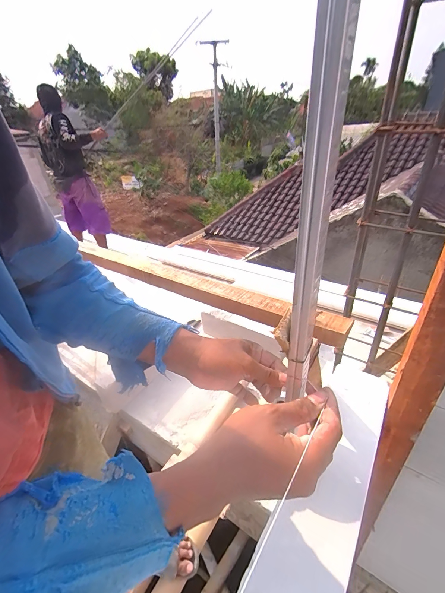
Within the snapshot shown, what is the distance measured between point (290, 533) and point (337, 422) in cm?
20.1

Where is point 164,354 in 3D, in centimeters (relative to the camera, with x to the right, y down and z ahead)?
(-7.9, 7.9, 38.0)

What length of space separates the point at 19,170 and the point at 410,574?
125.2 cm

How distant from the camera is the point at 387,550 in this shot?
31.05 inches

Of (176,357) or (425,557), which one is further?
(425,557)

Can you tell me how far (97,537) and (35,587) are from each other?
0.140ft

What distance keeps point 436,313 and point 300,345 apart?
0.23 m

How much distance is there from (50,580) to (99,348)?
0.23 m

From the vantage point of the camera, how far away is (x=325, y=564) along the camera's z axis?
1.061 ft

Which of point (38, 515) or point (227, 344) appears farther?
point (227, 344)

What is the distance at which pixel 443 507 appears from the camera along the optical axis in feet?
1.94

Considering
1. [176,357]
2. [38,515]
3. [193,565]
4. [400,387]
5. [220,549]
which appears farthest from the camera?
[220,549]

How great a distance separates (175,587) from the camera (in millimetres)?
888

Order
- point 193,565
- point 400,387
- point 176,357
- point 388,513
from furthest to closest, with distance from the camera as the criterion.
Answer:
point 193,565
point 388,513
point 400,387
point 176,357

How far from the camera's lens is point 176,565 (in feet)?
2.95

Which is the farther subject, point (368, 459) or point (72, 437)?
point (72, 437)

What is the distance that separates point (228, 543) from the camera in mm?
1961

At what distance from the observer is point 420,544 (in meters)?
0.69

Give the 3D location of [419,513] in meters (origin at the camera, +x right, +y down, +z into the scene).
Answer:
(0.450, 0.497, 0.640)

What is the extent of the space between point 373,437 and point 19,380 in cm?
54.5

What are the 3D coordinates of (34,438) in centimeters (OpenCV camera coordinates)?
(-31.9, 24.2, 47.6)

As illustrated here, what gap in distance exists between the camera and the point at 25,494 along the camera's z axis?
0.25 meters

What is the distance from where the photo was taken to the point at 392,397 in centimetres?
47.7
